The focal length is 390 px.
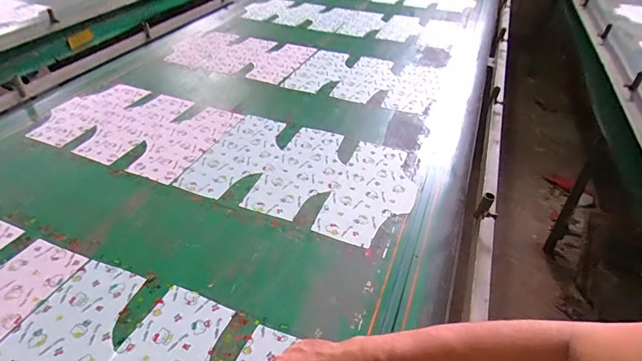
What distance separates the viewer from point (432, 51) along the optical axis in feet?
5.197

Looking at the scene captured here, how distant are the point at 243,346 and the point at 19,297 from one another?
0.387 metres

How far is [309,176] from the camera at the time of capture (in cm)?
90.3

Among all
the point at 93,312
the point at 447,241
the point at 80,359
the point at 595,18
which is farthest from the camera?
the point at 595,18

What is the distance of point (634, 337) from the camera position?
1.118ft

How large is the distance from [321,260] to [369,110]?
624 millimetres

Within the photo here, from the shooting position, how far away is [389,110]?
1.182m

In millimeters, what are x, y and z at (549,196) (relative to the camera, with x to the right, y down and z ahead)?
(1414, 101, 2435)

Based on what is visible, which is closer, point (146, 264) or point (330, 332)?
point (330, 332)

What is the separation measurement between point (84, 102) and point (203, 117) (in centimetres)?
38.2

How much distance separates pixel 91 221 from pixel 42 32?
1573 mm

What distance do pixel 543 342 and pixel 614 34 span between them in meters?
2.038

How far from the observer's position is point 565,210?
83.37 inches

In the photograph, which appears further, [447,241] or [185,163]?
[185,163]

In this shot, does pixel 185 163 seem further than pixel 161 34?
No

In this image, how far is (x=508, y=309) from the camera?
1.919m

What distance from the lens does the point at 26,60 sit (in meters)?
1.842

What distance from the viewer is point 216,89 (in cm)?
132.5

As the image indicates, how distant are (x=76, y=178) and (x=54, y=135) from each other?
0.231 metres

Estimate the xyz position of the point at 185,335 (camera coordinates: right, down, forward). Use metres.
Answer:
(-0.205, 0.233, 0.595)

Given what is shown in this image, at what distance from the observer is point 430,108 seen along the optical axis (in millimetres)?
1167

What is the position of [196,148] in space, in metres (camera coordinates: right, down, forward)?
(-0.312, -0.079, 0.986)

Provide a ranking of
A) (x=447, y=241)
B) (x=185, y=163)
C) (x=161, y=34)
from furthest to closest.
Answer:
(x=161, y=34)
(x=185, y=163)
(x=447, y=241)
